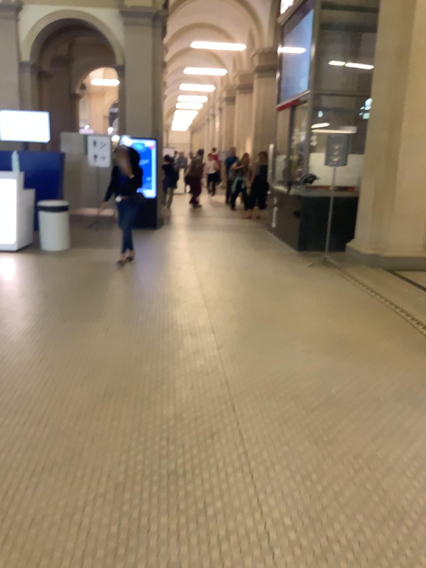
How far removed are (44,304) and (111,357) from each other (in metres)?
1.40

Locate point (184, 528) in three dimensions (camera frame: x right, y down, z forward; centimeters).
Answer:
(-11, 100, 191)

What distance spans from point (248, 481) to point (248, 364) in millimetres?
1315

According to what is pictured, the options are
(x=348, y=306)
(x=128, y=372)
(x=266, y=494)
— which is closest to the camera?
(x=266, y=494)

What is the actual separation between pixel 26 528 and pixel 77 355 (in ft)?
5.59

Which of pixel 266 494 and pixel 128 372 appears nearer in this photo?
pixel 266 494

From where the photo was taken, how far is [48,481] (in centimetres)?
216

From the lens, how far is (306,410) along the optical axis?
286cm

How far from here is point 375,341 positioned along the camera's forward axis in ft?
13.2

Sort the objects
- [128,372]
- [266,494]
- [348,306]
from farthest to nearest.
1. [348,306]
2. [128,372]
3. [266,494]

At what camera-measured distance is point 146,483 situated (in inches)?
85.4

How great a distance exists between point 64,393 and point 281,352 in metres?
1.65

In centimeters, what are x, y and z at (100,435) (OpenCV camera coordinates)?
(-60, 83, 253)

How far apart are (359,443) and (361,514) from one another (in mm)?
546

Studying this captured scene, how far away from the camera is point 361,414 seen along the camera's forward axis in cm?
283

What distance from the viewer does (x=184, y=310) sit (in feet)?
14.8

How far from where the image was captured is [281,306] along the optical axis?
4781mm

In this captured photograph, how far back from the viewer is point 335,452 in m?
2.45

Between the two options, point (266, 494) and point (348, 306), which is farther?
point (348, 306)

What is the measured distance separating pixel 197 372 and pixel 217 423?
654 millimetres

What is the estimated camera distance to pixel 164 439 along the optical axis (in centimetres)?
252

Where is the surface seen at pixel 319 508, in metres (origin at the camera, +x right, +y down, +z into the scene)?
(0.46, 0.99, 2.06)
